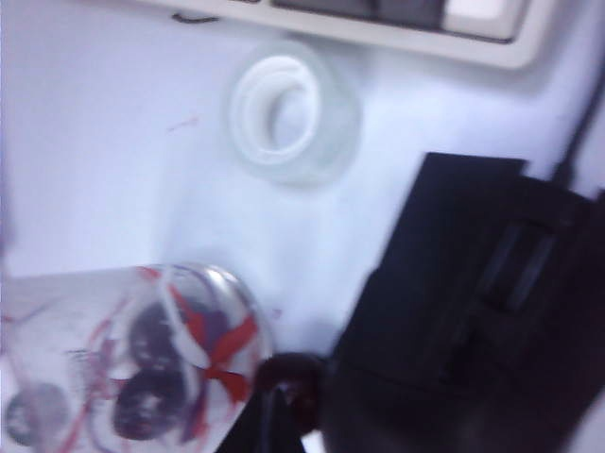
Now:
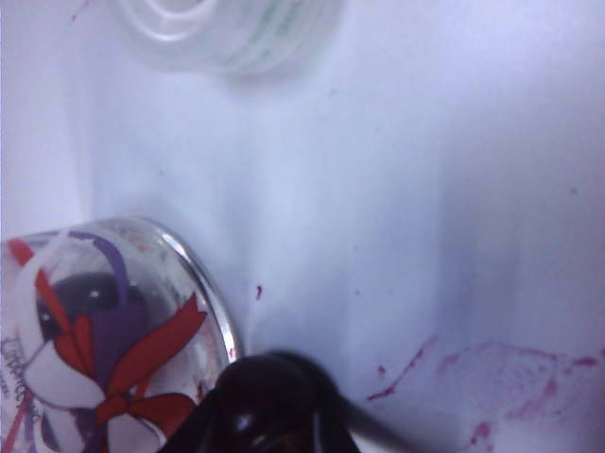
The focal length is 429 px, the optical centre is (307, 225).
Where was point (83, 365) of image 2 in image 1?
[201, 342]
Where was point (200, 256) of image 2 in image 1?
[247, 291]
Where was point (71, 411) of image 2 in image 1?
[195, 366]
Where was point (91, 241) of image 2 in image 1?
[190, 272]
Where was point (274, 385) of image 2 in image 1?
[306, 367]
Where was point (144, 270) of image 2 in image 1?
[223, 293]
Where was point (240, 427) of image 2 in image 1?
[287, 388]
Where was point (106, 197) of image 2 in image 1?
[167, 249]
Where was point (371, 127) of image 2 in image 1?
[374, 220]
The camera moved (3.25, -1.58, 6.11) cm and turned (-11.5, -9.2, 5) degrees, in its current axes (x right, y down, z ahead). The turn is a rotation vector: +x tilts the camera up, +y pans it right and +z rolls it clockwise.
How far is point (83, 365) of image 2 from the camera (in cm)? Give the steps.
Match in image 1: (201, 342)
Lens distortion: small
With the camera's turn undone = (201, 342) rotated by (11.5, 9.2, -5) degrees = (281, 257)
Disparity in x = 281 - 83 = 198 px
Pixels from centre = 281 - 307 = -26 px
Depth = (focal length × move right - pixels from centre × move ahead) / disparity = (429 × 3.25 - (-26) × 6.11) / 198 = (1394.25 - (-158.86)) / 198 = 1553.11 / 198 = 7.8 cm
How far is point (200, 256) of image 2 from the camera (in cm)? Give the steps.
Match in image 1: (247, 291)
Lens distortion: small
With the camera's turn undone = (247, 291) rotated by (11.5, 9.2, -5) degrees = (319, 206)
Disparity in x = 319 - 200 = 119 px
Pixels from centre = 319 - 307 = 12 px
Depth = (focal length × move right - pixels from centre × move ahead) / disparity = (429 × 3.25 - 12 × 6.11) / 119 = (1394.25 - 73.32) / 119 = 1320.93 / 119 = 11.1 cm
